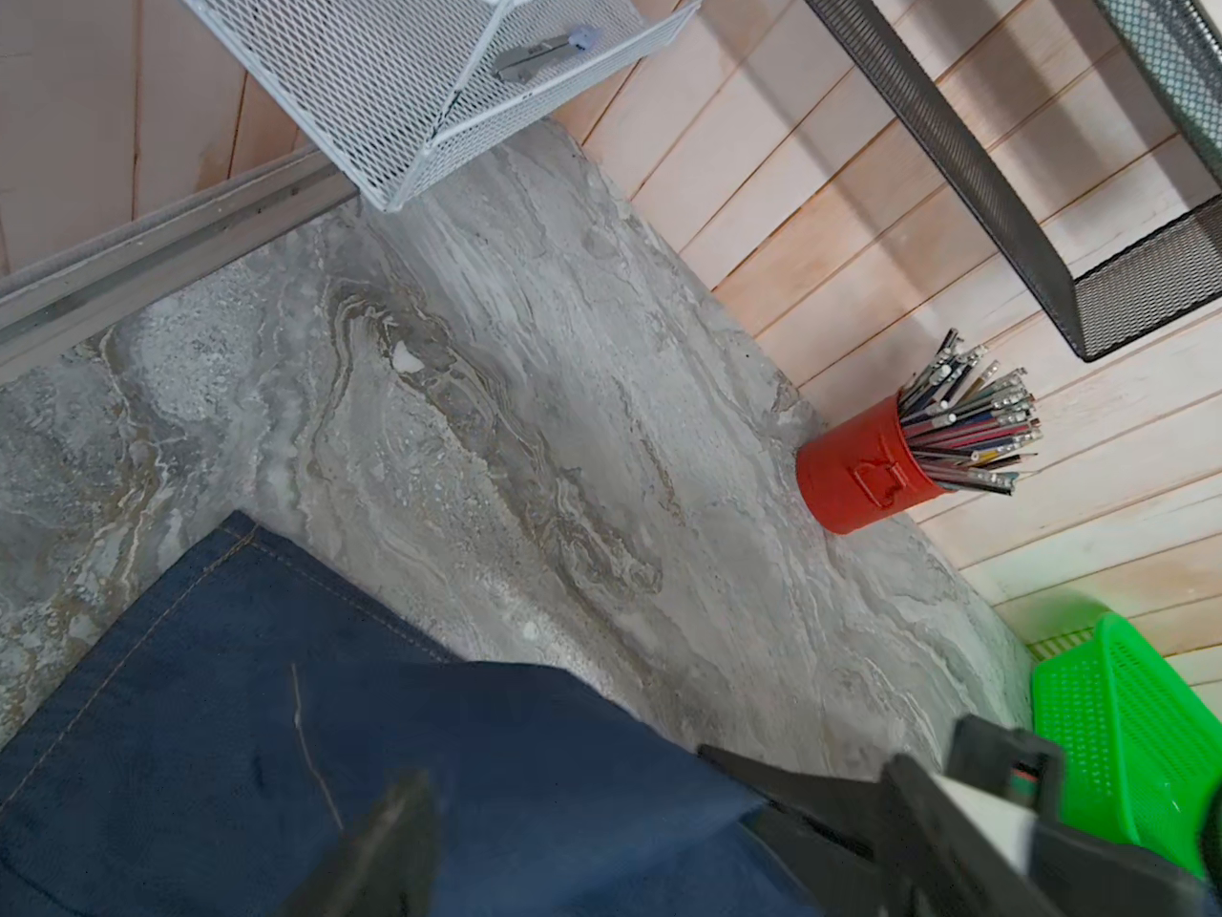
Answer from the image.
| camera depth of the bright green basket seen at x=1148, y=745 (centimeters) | 74 |
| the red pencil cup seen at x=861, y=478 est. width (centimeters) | 11 |
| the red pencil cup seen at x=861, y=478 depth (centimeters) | 56 |
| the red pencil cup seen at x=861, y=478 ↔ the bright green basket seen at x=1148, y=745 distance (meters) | 0.53 |
